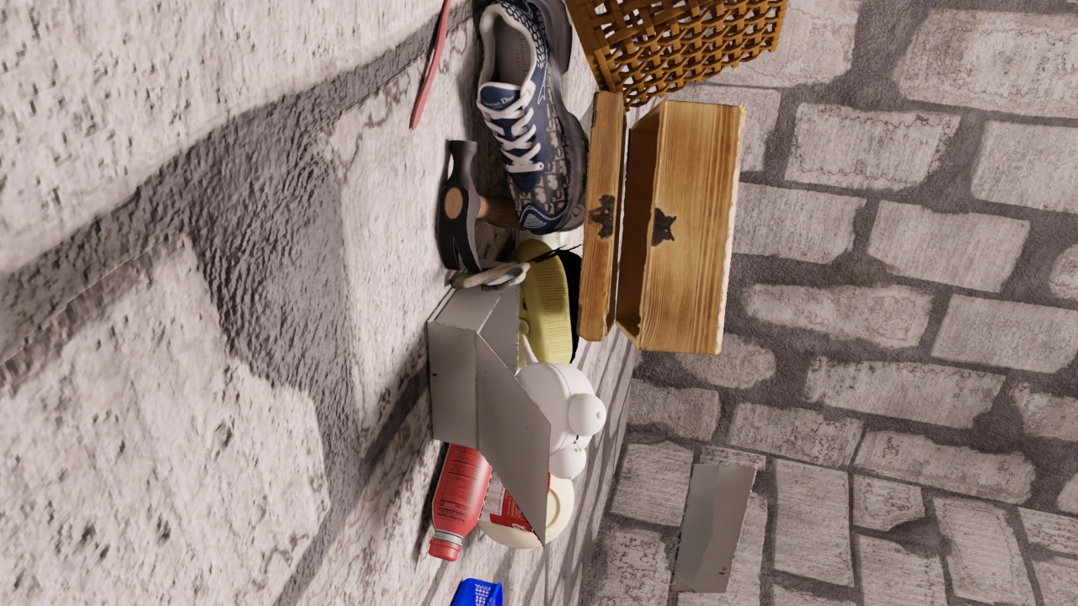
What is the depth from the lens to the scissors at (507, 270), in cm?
86.3
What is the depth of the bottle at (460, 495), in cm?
92.9
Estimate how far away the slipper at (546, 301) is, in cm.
108.5
